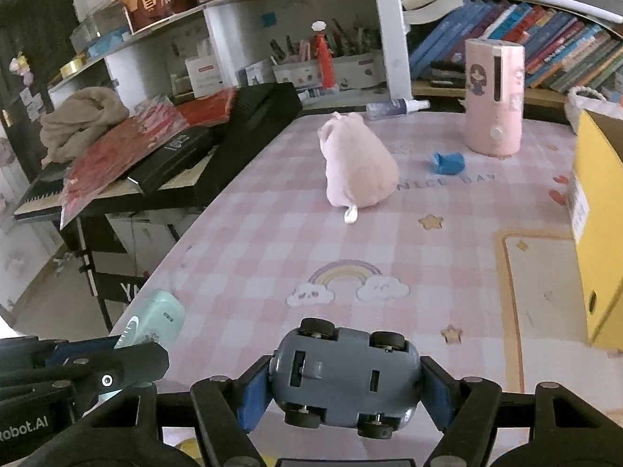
Estimate the distance from the camera to the pink plush toy seen at (360, 168). Measure in centimeters. A rough figure will do. Answer: 34
Could you tell me the width of the pink plush toy seen at (360, 168)? Measure in centimeters. A rough figure will do. Answer: 7
